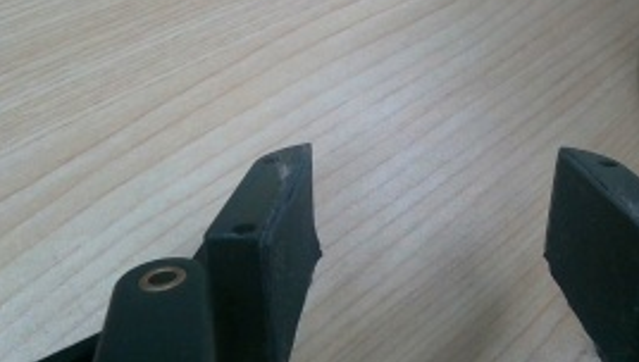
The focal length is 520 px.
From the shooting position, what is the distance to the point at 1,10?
0.171 metres

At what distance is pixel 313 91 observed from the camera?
152 mm

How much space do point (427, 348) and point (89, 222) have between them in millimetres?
86

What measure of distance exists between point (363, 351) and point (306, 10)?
0.109m

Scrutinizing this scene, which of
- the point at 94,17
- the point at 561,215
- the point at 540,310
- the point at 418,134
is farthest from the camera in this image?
the point at 94,17

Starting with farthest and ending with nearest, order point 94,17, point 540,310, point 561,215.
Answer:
point 94,17, point 540,310, point 561,215

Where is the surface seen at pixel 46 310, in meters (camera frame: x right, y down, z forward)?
(-0.059, 0.028, 0.122)

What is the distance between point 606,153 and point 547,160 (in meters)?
0.019

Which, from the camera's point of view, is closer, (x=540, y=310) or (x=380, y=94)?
(x=540, y=310)

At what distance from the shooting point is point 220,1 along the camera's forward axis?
172mm

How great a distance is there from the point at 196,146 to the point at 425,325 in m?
0.075

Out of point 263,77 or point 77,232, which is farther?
point 263,77

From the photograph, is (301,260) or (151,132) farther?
(151,132)

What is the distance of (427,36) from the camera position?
0.534 ft

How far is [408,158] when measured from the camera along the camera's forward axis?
0.458 ft

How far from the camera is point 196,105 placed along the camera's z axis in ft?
0.493

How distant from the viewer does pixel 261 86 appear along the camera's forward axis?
153mm

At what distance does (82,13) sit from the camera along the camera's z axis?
170mm

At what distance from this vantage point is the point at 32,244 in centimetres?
13.0

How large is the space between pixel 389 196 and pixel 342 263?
0.87 inches

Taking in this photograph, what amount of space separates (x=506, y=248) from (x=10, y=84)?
5.62 inches

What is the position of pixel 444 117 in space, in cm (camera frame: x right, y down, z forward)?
(3.6, -1.8, 14.6)

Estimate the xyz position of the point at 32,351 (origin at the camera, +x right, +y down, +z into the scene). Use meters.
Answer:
(-0.060, 0.036, 0.118)
